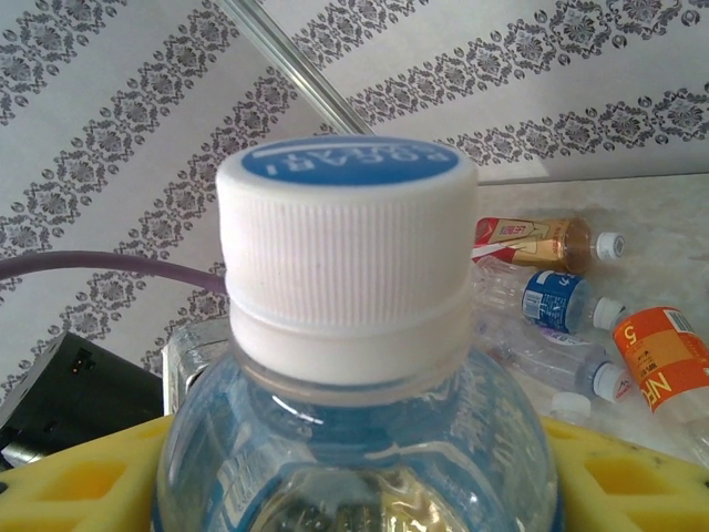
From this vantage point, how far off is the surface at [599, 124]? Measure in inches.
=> 20.6 in
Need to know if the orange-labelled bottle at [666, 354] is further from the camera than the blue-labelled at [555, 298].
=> no
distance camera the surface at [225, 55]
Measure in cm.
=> 71.1 cm
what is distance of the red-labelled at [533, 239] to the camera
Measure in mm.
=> 507 mm
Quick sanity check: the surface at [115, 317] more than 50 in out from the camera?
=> no
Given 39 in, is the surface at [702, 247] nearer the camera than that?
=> yes
